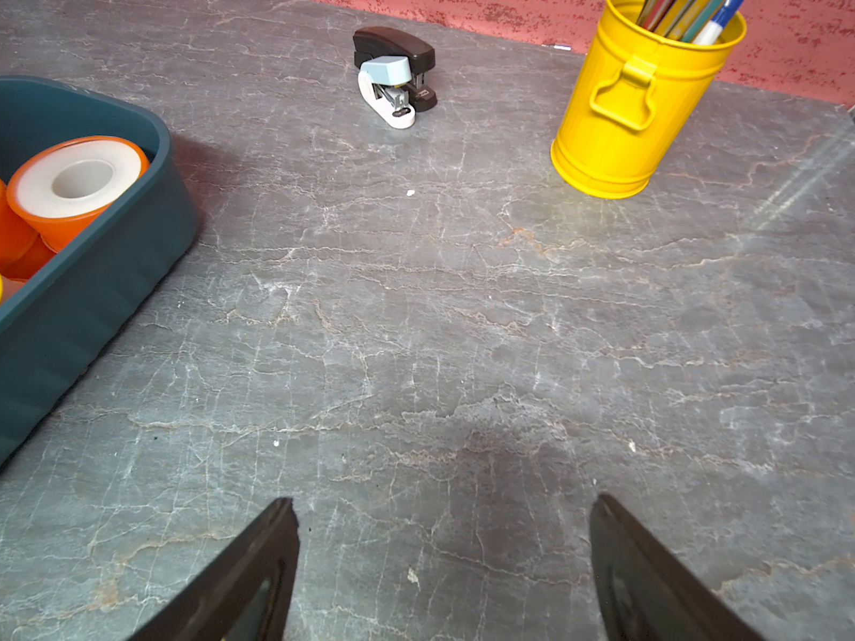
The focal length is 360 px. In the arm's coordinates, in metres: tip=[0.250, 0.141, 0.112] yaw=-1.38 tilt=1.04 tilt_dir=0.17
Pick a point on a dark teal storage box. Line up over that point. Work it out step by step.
Dark teal storage box: pixel (23, 341)
Where the gripper would land: (432, 539)
Gap right in the picture ≈ -0.190 m
Gap up in the picture ≈ 0.069 m
Picture right, in the arm's axes = (cos(yaw), sin(yaw)) = (cos(-1.38), sin(-1.38)) = (0.190, -0.982)
Picture up, in the arm's axes = (-sin(yaw), cos(yaw)) = (0.982, 0.190)
Move = gap right × picture right + gap up × picture up = -0.190 × (0.190, -0.982) + 0.069 × (0.982, 0.190) = (0.032, 0.200) m
Goal = tip + move = (0.250, 0.141) + (0.032, 0.200) = (0.282, 0.341) m
Length of the move = √(0.032² + 0.200²) = 0.203 m
Lined up already (within 0.02 m)? 0.203 ≥ 0.02, so no
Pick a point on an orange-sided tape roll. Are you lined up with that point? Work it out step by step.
Orange-sided tape roll: pixel (76, 177)
Where the gripper would land: (432, 539)
Gap right in the picture ≈ -0.220 m
Gap up in the picture ≈ 0.174 m
Picture right, in the arm's axes = (cos(yaw), sin(yaw)) = (cos(-1.38), sin(-1.38)) = (0.190, -0.982)
Picture up, in the arm's axes = (-sin(yaw), cos(yaw)) = (0.982, 0.190)
Move = gap right × picture right + gap up × picture up = -0.220 × (0.190, -0.982) + 0.174 × (0.982, 0.190) = (0.129, 0.249) m
Goal = tip + move = (0.250, 0.141) + (0.129, 0.249) = (0.379, 0.390) m
Length of the move = √(0.129² + 0.249²) = 0.280 m
Lined up (within 0.02 m)? 0.280 ≥ 0.02, so no
